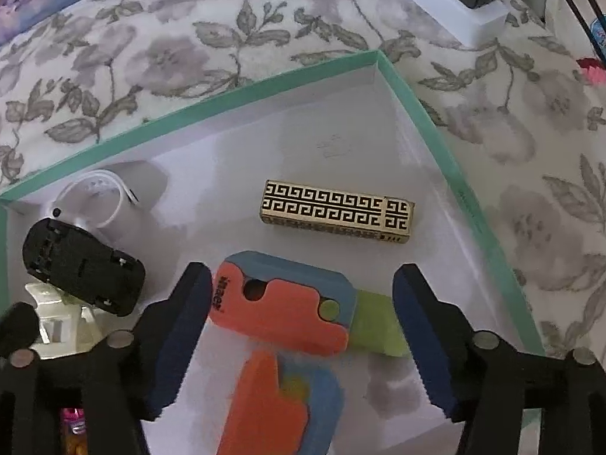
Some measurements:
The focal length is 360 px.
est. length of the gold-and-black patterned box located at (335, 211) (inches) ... 3.1
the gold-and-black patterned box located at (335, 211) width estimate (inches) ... 0.9
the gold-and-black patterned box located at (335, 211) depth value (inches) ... 7.2
